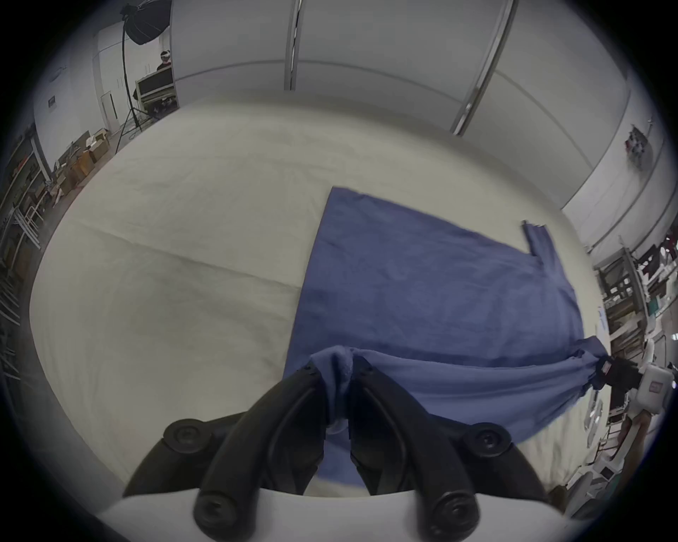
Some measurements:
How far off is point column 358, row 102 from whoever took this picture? 57.4 cm
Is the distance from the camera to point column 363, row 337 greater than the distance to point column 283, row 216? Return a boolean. False
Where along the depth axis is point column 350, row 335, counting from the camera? 17.6 cm
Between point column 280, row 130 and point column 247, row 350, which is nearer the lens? Point column 247, row 350
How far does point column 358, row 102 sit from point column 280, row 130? 45.0 cm
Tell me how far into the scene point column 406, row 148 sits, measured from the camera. 38.5 cm
